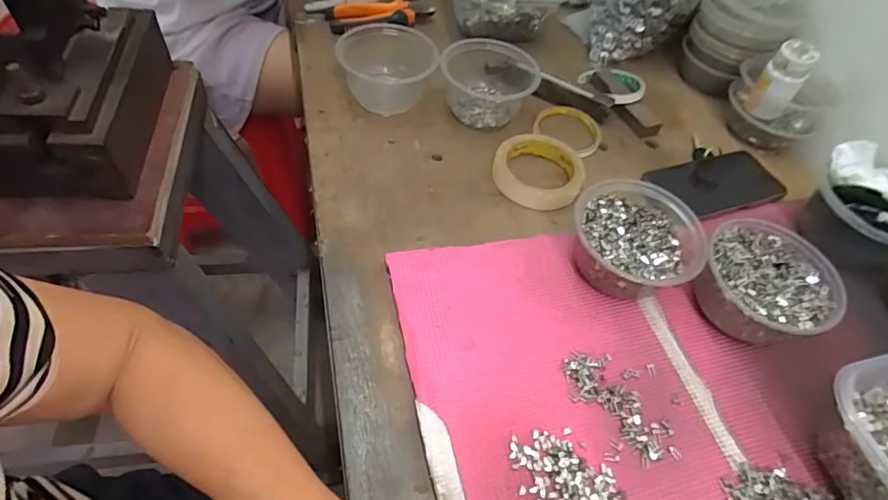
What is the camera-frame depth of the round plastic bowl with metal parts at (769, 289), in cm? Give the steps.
Edges: (692, 286), (844, 286)
Real size across the view ≈ 13.8 cm
Size in the image = 844 - 692 = 152 px
Focal length ≈ 500 px
Distance from the camera = focal length × real size / size in the image = 500 × 13.8 / 152 = 45.4 cm
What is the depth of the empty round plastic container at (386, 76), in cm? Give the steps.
Edges: (335, 57), (439, 57)
Real size across the view ≈ 12.5 cm
Size in the image = 439 - 335 = 104 px
Distance from the camera = focal length × real size / size in the image = 500 × 12.5 / 104 = 60.1 cm
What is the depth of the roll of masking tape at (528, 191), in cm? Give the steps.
Edges: (491, 172), (585, 172)
Real size across the view ≈ 10.3 cm
Size in the image = 585 - 491 = 94 px
Distance from the camera = focal length × real size / size in the image = 500 × 10.3 / 94 = 54.8 cm
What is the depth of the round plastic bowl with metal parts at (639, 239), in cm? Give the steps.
Edges: (574, 239), (707, 239)
Real size across the view ≈ 12.3 cm
Size in the image = 707 - 574 = 133 px
Distance from the camera = focal length × real size / size in the image = 500 × 12.3 / 133 = 46.2 cm
